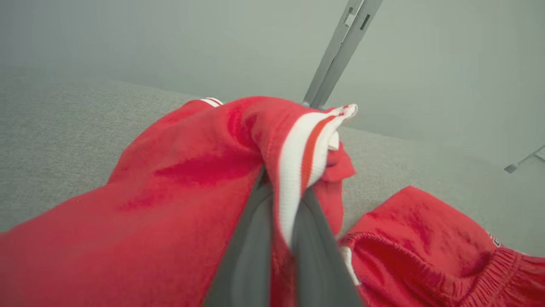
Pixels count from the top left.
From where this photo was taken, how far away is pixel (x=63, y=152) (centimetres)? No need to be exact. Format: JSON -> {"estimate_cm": 17}
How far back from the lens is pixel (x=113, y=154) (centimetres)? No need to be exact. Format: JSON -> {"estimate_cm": 18}
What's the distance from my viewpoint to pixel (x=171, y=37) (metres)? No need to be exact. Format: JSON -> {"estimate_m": 0.48}
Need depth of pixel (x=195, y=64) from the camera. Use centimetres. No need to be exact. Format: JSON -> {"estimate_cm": 53}
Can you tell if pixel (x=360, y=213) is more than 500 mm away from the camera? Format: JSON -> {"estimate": false}
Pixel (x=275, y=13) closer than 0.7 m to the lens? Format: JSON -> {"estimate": true}
